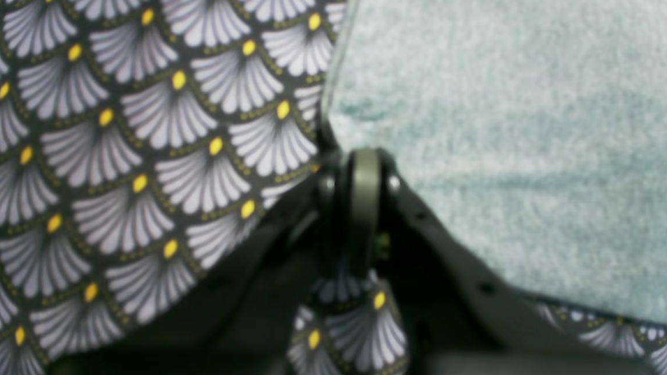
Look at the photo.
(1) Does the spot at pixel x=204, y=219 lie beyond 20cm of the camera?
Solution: No
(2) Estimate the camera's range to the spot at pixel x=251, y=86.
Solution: 12.0cm
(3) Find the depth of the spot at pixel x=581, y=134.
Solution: 12.6cm
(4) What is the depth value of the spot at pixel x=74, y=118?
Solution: 11.4cm
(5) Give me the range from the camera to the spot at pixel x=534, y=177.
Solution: 12.3cm
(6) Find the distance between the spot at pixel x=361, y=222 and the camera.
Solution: 9.4cm
